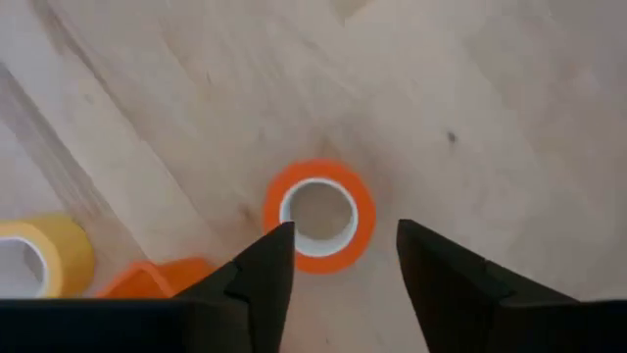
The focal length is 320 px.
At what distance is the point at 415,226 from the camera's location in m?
0.10

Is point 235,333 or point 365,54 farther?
point 365,54

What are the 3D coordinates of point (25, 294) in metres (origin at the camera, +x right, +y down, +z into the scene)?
(-0.206, 0.083, 0.223)

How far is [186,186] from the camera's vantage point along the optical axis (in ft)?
0.68

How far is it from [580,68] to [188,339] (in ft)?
0.77

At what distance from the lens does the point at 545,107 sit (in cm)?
18.1

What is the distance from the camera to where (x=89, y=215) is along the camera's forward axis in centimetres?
21.5

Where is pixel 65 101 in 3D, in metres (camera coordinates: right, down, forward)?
(-0.169, -0.052, 0.212)

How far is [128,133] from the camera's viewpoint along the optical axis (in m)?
0.21

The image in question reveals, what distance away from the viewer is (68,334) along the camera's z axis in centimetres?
3.5

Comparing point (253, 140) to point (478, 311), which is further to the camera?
point (253, 140)

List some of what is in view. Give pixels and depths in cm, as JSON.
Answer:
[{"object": "orange-red tape roll", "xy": [317, 213], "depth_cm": 19.9}]

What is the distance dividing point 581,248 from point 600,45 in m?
0.12

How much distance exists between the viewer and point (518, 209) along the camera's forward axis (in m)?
0.18

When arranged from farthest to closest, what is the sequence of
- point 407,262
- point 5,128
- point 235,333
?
point 5,128, point 407,262, point 235,333

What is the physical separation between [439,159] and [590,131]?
0.09 meters

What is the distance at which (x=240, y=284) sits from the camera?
0.06 meters

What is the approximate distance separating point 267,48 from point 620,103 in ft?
0.68
